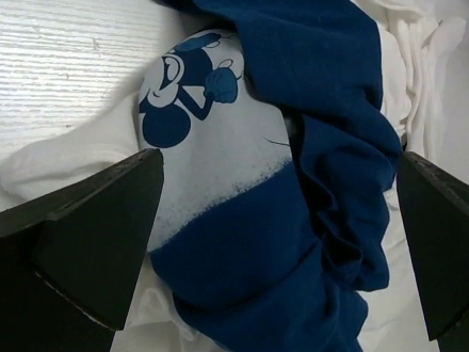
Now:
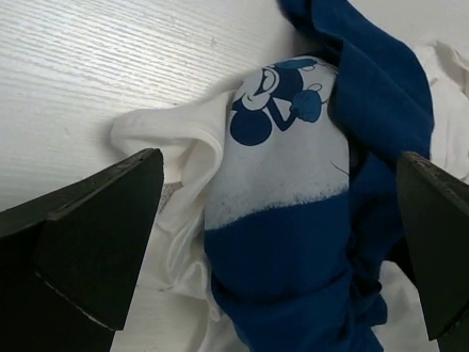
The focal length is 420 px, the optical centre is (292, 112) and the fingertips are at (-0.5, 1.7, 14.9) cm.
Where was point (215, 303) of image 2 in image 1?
[184, 322]
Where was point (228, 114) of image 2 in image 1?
[137, 119]
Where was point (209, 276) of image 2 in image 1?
[169, 297]
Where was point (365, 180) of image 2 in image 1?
[311, 145]
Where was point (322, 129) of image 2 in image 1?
[245, 107]
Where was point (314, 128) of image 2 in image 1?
[236, 108]
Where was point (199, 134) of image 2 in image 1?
[104, 156]
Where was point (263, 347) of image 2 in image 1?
[248, 351]
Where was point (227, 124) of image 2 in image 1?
[138, 131]
